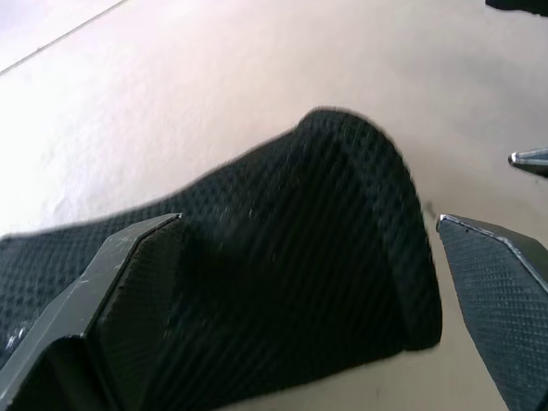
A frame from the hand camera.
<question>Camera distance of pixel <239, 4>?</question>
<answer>9.0in</answer>
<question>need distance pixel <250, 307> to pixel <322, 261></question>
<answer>0.9in</answer>
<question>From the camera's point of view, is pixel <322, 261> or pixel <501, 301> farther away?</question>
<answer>pixel <322, 261></answer>
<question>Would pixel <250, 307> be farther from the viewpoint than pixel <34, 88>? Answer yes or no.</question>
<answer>no</answer>
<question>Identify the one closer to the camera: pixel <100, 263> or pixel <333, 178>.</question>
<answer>pixel <100, 263></answer>
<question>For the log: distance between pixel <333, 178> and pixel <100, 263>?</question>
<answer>2.7in</answer>
